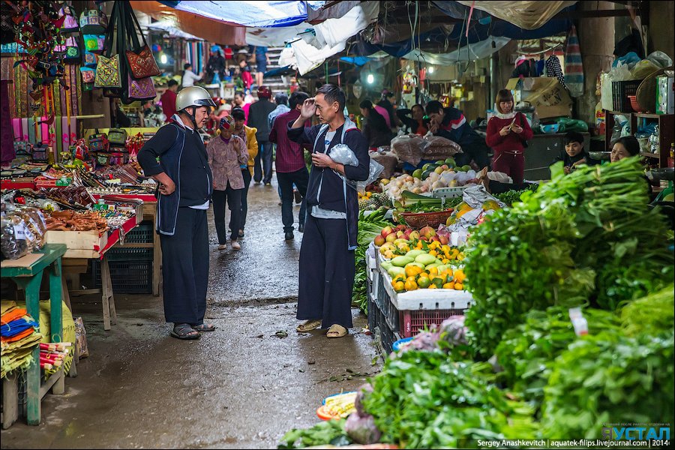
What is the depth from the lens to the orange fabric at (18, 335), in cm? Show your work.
Opposite edges: (0, 341), (35, 331)
Physical span parallel to the image plane ~ 21.5 cm
Span in the image = sqrt((35 - 0)**2 + (341 - 331)**2) = 36 px
Focal length ~ 760 px
Depth = focal length * physical span / span in the image = 760 * 21.5 / 36 = 453.9 cm
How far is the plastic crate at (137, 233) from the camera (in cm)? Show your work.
Opposite edges: (125, 234), (153, 234)
Physical span parallel to the image plane ~ 29.7 cm
Span in the image = 153 - 125 = 28 px
Depth = focal length * physical span / span in the image = 760 * 29.7 / 28 = 806.1 cm
